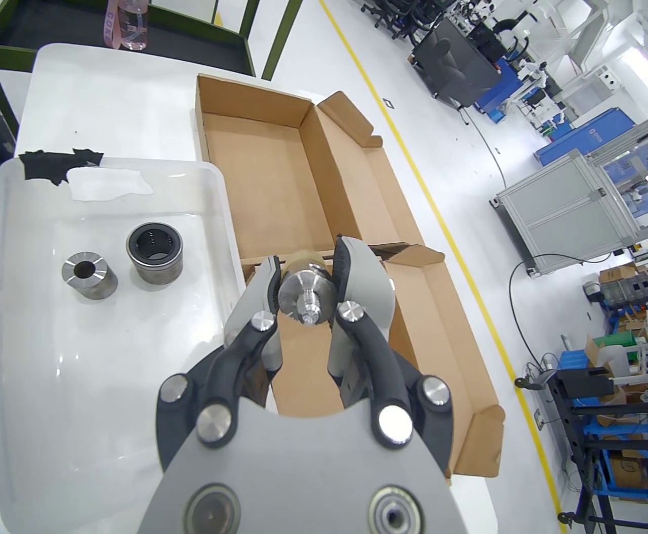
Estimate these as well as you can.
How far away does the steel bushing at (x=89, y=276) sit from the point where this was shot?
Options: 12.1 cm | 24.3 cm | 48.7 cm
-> 24.3 cm
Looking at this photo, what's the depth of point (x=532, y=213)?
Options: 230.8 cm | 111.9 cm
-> 230.8 cm
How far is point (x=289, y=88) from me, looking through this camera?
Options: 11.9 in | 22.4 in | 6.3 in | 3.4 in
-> 22.4 in
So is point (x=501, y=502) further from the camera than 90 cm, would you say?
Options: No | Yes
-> Yes
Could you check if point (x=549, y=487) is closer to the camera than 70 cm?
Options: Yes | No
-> No
